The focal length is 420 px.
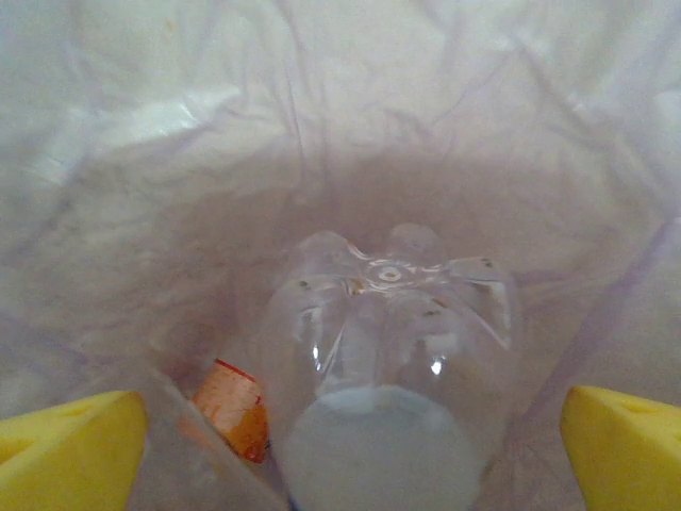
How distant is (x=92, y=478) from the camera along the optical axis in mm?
76

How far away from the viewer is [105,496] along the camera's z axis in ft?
0.261

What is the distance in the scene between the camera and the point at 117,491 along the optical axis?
0.083 m

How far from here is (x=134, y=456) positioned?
0.295 ft

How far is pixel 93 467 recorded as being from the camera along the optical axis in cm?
7.6

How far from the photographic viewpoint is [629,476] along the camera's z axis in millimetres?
72

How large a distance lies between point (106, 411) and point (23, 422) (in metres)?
0.013

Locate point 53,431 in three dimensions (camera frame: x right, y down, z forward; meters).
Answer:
(-0.050, 0.030, 0.071)

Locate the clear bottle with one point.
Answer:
(388, 351)

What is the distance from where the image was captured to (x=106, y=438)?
8.0 centimetres

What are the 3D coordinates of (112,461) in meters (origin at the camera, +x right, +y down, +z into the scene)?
(-0.046, 0.041, 0.082)

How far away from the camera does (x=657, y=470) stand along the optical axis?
6.5cm
